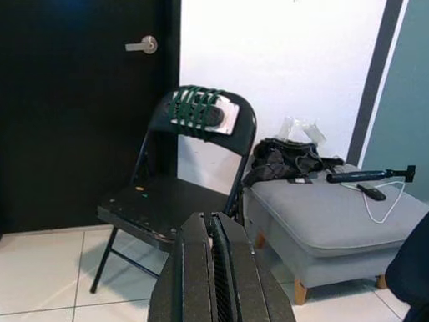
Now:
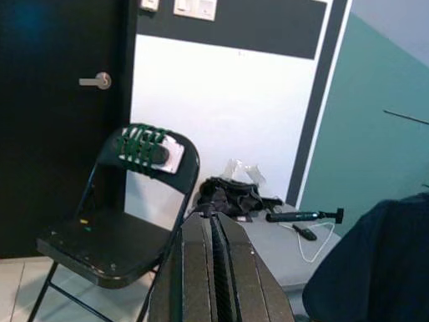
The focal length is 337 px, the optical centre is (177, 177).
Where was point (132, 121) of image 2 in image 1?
[181, 83]
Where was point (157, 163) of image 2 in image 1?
[211, 126]
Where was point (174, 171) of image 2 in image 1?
[229, 132]
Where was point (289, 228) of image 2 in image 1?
[353, 188]
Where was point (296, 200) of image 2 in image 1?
[358, 159]
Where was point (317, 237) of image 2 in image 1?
[386, 196]
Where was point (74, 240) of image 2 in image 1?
[133, 207]
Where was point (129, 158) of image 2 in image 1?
[182, 122]
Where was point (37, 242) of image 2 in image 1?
[98, 209]
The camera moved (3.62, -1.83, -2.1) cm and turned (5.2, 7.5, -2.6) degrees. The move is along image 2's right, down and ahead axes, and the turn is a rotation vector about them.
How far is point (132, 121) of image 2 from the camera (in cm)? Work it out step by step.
Same point in image 1: (181, 83)
Lens distortion: small
Corrected for the turn = (181, 83) rotated by (-5.2, -7.5, 2.6) degrees = (141, 114)
Shift in x = 141 − 132 = 9 px, too small to triangulate
Estimated depth ≈ 127.7 cm
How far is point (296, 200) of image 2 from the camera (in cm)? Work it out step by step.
Same point in image 1: (358, 159)
Lens distortion: small
Corrected for the turn = (358, 159) rotated by (-5.2, -7.5, 2.6) degrees = (305, 197)
Shift in x = 305 − 296 = 9 px, too small to triangulate
Estimated depth ≈ 158.6 cm
